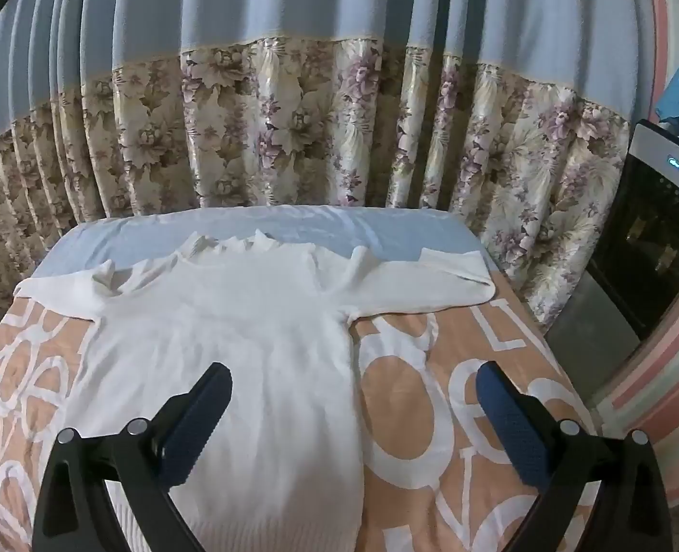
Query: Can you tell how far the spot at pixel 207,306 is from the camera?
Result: 38.8 cm.
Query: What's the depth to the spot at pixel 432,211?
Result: 66.1 cm.
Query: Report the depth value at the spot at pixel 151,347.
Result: 32.2 cm.
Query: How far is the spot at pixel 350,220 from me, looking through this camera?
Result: 59.2 cm.
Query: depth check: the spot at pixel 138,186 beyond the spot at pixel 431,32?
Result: Yes.
